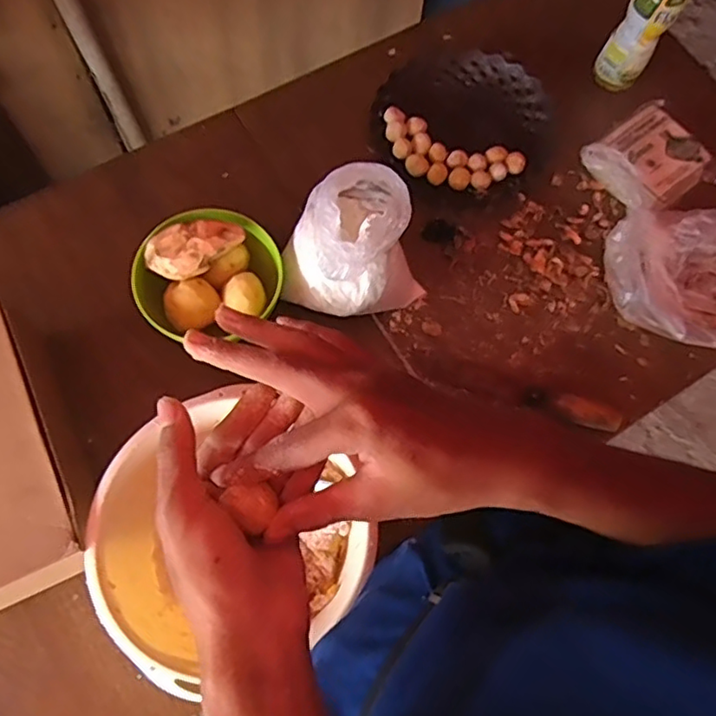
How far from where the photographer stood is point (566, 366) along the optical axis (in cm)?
71.5

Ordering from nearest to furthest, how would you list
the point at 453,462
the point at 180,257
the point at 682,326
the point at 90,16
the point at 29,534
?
the point at 453,462
the point at 29,534
the point at 180,257
the point at 682,326
the point at 90,16

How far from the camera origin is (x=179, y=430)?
0.309 metres

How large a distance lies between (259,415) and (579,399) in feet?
1.497

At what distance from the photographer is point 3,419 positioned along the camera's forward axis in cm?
55.0

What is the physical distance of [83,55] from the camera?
3.689ft

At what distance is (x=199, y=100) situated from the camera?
1.426 m

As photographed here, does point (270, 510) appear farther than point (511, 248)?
No

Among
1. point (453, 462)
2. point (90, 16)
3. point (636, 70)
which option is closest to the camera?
point (453, 462)

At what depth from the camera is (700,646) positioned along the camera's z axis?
0.710 ft

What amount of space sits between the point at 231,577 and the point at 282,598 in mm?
29

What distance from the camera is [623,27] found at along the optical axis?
0.777 m

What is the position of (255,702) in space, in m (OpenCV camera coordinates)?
(-0.044, 0.148, 0.261)

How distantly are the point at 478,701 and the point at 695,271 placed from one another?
2.124 feet

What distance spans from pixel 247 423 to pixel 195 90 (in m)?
1.289

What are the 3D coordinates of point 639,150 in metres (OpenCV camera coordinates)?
(0.357, -0.263, 0.771)

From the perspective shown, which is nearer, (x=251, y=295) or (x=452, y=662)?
(x=452, y=662)

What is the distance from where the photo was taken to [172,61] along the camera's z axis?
1292 mm

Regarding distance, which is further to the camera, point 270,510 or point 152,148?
point 152,148

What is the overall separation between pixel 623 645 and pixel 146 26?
1.313 m

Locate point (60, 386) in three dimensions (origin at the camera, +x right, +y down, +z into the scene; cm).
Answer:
(-31.9, 3.0, 65.2)

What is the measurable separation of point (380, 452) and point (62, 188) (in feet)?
2.140

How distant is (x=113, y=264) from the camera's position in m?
0.715
